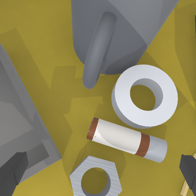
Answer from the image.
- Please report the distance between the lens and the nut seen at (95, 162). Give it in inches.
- 6.4 in
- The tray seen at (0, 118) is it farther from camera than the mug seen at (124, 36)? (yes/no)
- yes
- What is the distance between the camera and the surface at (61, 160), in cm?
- 18.0 cm
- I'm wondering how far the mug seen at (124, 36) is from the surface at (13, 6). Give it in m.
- 0.150 m
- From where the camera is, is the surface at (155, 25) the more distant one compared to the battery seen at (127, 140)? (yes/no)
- no
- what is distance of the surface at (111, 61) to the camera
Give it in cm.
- 17.7 cm
